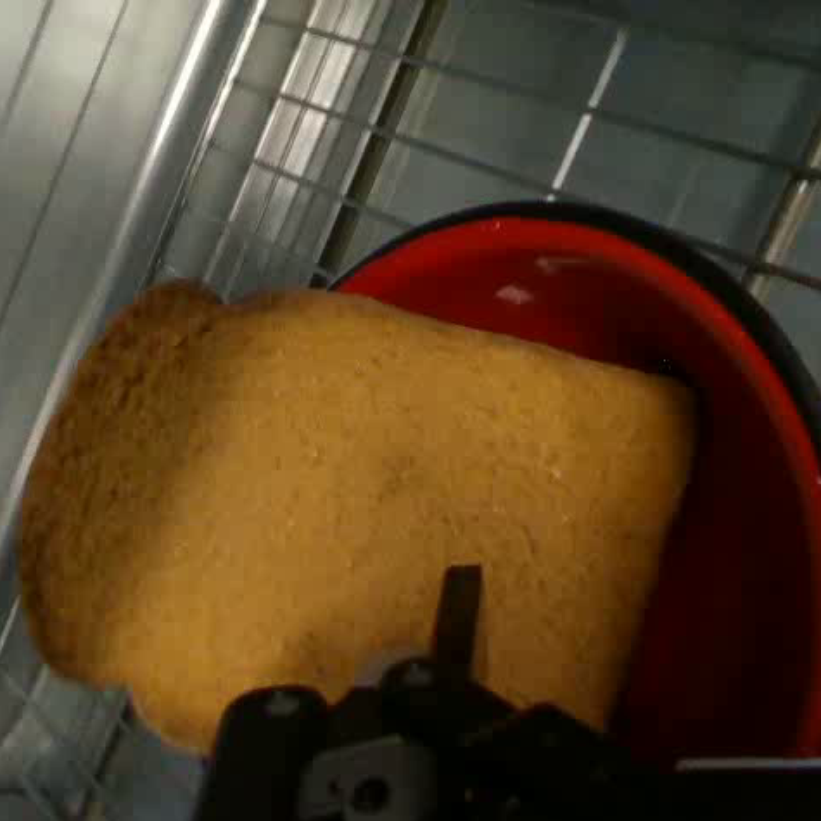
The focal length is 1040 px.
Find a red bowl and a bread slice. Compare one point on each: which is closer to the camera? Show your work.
Red bowl: at (752, 649), depth ≈ 19.4 cm
Bread slice: at (265, 470), depth ≈ 22.3 cm
Depths: 19.4 < 22.3
Closer: red bowl
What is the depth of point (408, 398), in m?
0.223
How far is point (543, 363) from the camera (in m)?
0.223
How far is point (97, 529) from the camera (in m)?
0.224
